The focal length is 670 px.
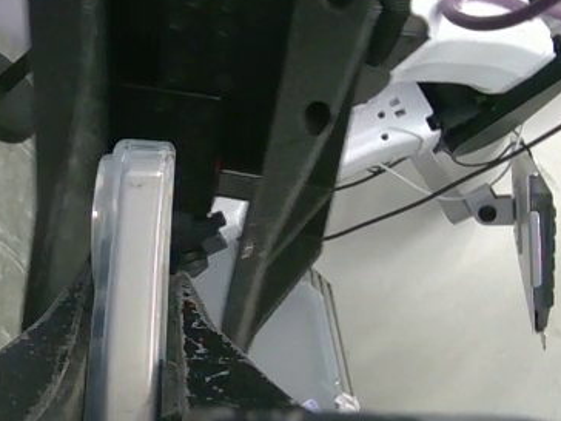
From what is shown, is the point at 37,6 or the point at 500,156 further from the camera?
the point at 500,156

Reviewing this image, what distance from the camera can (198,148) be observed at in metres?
0.225

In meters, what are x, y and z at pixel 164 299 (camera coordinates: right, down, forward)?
(-0.017, 0.013, 0.097)

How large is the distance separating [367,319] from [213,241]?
99.8cm

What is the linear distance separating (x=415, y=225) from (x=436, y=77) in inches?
33.81

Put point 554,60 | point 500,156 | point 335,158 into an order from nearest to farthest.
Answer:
point 335,158 < point 554,60 < point 500,156

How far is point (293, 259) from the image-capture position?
221 mm

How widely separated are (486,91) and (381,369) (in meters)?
1.244

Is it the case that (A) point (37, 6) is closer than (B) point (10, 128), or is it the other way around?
(A) point (37, 6)

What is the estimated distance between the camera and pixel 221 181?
9.36 inches

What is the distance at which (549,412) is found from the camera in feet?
6.435

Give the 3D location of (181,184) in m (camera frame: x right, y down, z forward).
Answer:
(-0.036, -0.009, 0.234)

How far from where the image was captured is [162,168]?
107 mm

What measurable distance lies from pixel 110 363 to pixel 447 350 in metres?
1.641

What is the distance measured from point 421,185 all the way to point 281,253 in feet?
2.449

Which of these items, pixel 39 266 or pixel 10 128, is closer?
pixel 39 266

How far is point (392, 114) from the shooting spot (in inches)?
21.65

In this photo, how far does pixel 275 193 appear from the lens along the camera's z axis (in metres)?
0.183

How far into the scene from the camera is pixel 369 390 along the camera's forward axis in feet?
5.688

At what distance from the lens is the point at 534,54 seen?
47.6 centimetres

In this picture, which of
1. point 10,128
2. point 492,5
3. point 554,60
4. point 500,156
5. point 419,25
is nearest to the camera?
point 419,25

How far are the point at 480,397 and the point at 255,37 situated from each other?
5.915 feet

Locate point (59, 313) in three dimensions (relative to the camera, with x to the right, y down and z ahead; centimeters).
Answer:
(-3.7, 1.7, 10.6)
